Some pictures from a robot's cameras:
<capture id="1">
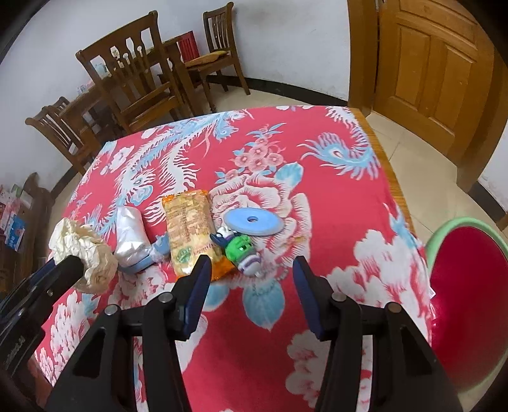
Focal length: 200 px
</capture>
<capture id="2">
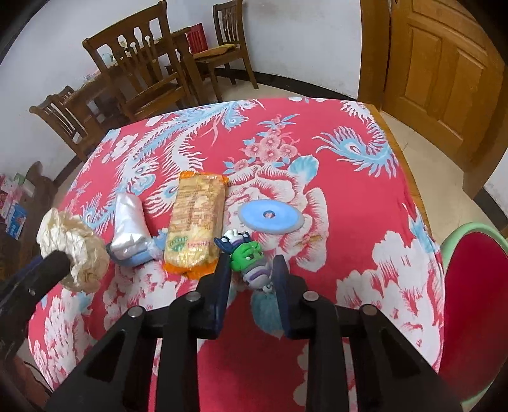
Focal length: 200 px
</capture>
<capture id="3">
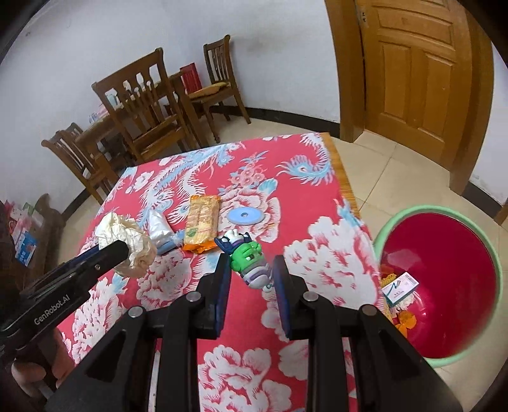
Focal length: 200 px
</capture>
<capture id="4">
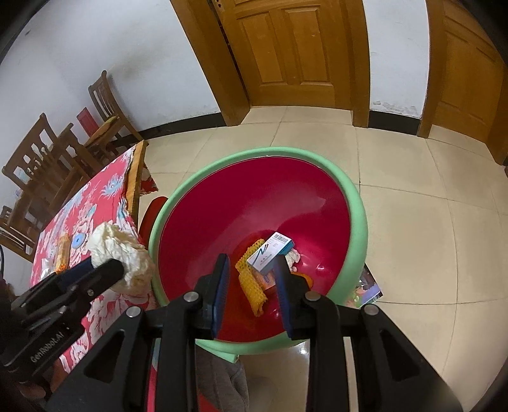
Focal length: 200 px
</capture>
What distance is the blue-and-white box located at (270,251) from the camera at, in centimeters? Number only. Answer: 37.0
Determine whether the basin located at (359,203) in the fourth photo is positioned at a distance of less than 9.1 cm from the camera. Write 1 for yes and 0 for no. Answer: 0
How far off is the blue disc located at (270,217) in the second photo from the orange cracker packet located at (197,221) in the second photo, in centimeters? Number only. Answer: 5.7
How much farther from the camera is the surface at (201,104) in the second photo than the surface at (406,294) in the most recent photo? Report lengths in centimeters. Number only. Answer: 68.4
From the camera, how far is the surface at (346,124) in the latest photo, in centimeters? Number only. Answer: 102.3
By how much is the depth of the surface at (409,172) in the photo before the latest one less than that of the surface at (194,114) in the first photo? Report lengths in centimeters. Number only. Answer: 30.2
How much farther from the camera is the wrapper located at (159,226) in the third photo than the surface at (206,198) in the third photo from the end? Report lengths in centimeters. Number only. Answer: 9.6
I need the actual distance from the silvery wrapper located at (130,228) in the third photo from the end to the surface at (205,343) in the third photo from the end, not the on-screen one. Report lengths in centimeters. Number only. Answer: 10.8
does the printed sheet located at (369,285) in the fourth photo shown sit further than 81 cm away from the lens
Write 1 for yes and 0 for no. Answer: 0
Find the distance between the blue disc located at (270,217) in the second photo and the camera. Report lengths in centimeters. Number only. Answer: 15.6
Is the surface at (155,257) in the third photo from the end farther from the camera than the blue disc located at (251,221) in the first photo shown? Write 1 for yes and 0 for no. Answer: 0
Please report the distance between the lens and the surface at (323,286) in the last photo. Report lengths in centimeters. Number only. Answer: 33.7
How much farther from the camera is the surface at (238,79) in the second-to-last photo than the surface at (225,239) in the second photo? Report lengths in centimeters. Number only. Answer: 142.1
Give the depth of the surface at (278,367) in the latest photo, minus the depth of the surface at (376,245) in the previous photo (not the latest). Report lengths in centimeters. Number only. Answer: 23.8
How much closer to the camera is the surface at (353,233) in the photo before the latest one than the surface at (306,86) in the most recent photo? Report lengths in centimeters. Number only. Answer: 88.5
